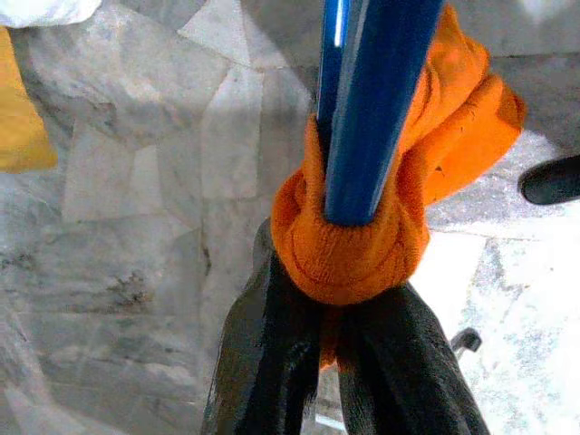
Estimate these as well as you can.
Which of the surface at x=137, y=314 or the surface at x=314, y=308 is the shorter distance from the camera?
the surface at x=314, y=308

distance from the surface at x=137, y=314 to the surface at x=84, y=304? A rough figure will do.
0.22 m

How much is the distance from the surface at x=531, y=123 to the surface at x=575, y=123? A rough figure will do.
0.06 m

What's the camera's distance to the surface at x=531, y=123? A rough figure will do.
0.59 m

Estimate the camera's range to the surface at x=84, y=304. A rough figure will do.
1.15 m

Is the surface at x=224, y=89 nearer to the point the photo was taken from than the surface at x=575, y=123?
no

